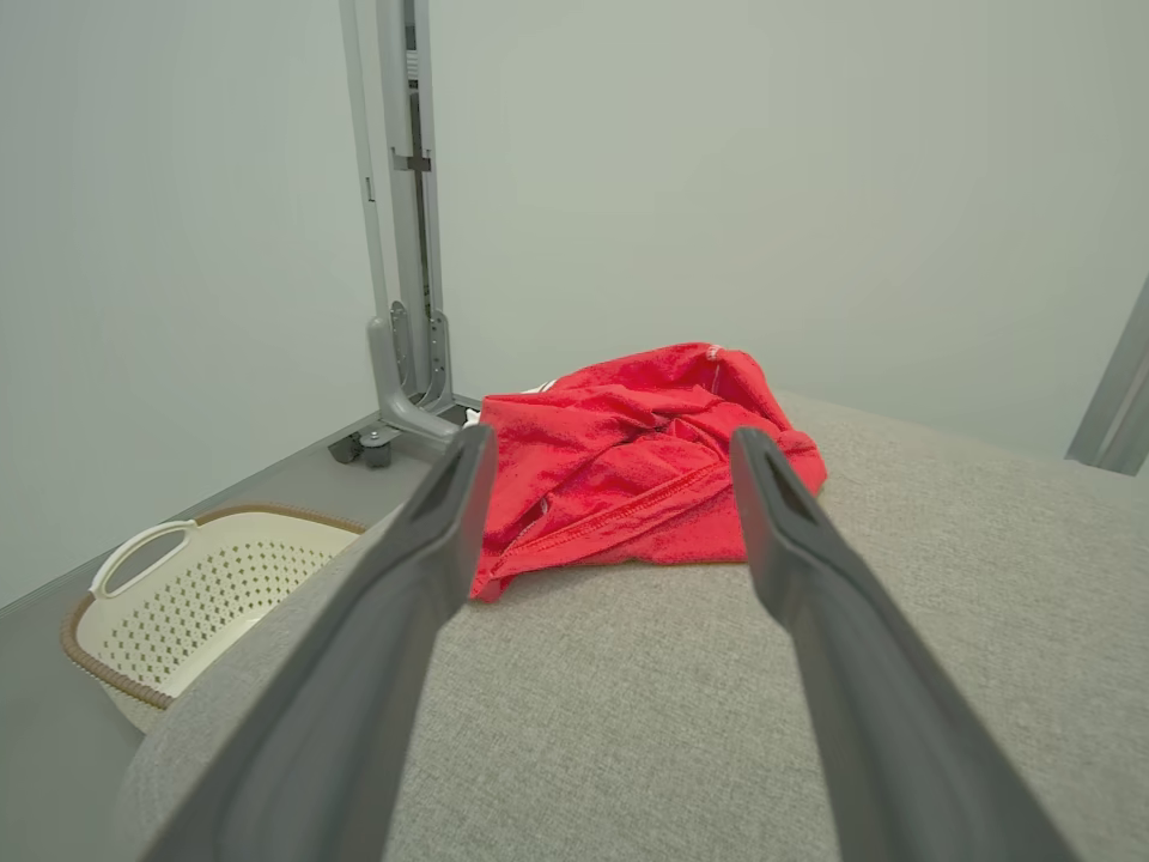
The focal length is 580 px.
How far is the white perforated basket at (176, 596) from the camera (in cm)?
57.8
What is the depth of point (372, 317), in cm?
98.4
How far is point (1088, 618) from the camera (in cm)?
28.4
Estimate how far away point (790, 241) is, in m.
0.763
